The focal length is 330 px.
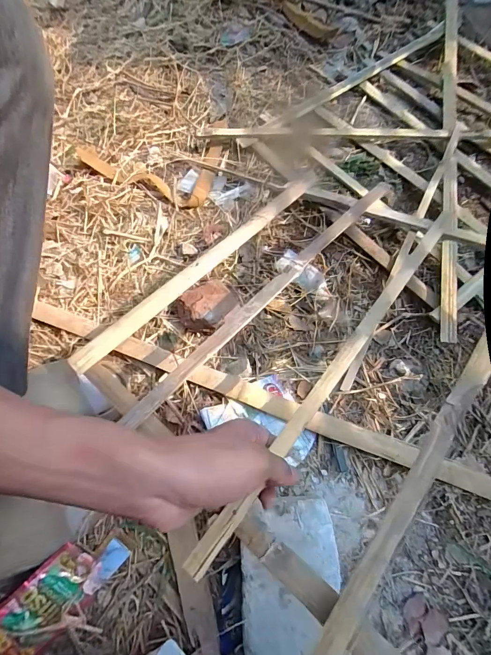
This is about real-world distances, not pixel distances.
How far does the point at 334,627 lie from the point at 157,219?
548 millimetres

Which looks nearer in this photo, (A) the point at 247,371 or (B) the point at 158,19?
(A) the point at 247,371

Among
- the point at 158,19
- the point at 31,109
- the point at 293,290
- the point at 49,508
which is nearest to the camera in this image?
the point at 31,109

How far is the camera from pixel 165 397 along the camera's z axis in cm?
34.6

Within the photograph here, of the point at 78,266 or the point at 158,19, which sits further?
the point at 158,19

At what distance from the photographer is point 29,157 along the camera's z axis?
26.9cm

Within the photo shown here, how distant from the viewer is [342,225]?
0.451m

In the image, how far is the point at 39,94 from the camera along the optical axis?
24.6 cm

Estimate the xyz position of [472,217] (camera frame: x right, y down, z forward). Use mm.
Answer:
(375, -182, 539)

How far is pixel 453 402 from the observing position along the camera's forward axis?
28.8 cm

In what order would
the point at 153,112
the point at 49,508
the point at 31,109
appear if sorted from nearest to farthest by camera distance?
the point at 31,109
the point at 49,508
the point at 153,112

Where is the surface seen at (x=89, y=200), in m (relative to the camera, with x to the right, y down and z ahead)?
(-0.252, -0.205, 0.529)

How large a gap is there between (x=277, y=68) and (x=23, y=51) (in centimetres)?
65.7

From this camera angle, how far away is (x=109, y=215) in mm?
546

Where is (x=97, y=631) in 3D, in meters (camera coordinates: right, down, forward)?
(-0.165, 0.339, 0.365)

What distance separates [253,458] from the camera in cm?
22.6

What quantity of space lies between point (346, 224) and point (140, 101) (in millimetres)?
499

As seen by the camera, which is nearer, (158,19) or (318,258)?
(318,258)

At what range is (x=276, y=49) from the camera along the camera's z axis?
0.725 m

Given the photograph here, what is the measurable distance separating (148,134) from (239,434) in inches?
24.08

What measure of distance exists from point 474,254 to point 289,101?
1.474 feet

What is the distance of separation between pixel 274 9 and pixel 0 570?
1.106 m

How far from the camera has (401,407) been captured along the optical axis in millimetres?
453
